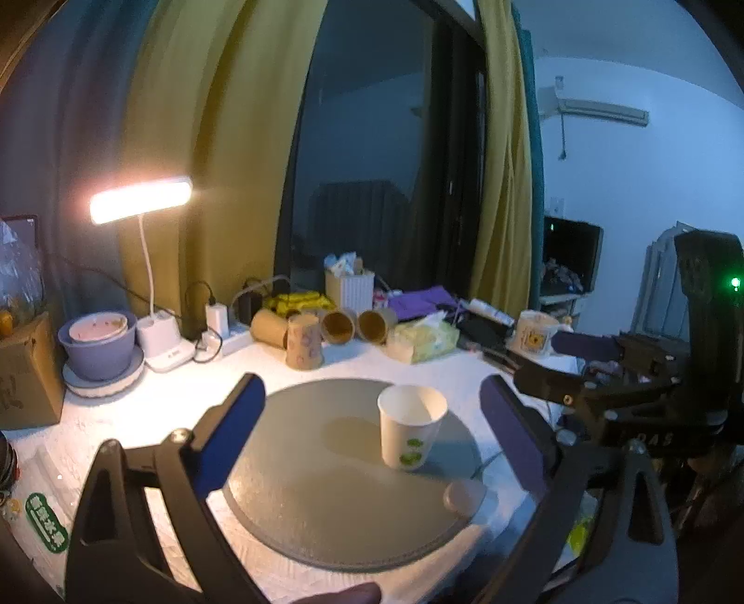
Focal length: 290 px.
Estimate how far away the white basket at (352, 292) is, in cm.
71.0
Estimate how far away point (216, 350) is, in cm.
48.4
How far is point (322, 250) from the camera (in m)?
0.874
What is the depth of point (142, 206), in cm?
27.6
